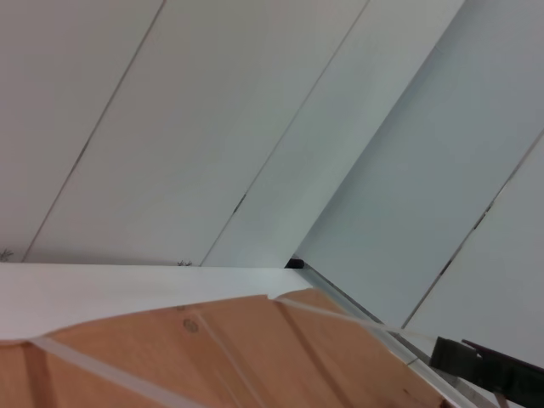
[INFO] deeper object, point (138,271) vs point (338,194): point (338,194)
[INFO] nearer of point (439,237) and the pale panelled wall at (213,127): pale panelled wall at (213,127)
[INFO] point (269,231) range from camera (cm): 120.8
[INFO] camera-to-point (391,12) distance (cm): 99.7
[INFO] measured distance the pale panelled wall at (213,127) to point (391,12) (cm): 42.2
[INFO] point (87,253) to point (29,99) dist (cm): 30.8
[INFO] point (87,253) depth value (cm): 86.8
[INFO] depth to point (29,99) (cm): 64.4
